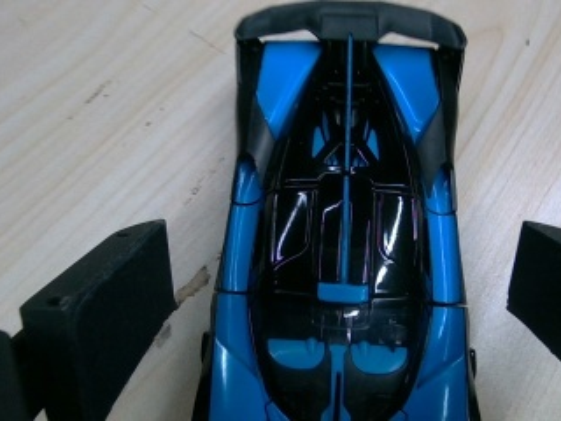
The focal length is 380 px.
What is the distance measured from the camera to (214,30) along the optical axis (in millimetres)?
156

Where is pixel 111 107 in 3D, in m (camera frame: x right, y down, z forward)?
(-0.064, -0.039, 0.148)

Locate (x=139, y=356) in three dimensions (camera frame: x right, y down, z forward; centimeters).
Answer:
(-2.8, 2.9, 7.7)

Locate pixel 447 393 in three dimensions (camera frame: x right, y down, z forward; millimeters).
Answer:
(41, 45, 89)

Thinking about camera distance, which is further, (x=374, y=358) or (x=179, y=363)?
(x=179, y=363)

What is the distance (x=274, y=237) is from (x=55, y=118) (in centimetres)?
10.3

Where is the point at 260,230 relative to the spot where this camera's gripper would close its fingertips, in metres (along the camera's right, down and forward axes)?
(-0.023, -0.001, -0.005)

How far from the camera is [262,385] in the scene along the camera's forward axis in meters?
0.098

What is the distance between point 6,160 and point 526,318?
17.3 cm

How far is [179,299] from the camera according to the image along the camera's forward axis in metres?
0.122

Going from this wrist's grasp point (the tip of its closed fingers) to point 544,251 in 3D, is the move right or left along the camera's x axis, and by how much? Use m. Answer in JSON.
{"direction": "right", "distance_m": 0.039}

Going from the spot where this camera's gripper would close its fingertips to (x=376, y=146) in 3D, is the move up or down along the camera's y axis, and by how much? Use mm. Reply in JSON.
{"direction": "up", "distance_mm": 22}

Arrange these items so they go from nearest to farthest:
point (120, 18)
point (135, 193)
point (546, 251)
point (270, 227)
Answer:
point (546, 251)
point (270, 227)
point (135, 193)
point (120, 18)

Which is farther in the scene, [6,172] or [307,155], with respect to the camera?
[6,172]

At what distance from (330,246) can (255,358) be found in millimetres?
35

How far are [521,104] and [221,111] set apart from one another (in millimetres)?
111

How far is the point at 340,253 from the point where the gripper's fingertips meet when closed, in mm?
13

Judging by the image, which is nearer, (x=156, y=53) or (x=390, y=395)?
(x=390, y=395)

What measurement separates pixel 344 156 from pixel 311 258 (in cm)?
2.8

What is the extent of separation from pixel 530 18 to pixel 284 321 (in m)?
0.153

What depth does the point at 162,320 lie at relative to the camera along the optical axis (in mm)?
86

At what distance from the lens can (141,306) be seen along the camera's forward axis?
0.077 m

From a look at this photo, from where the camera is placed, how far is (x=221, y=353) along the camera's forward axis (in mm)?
101

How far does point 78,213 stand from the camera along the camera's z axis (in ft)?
0.441

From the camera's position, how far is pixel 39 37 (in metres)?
0.162

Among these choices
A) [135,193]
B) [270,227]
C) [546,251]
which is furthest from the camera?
[135,193]

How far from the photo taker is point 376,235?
0.100 m
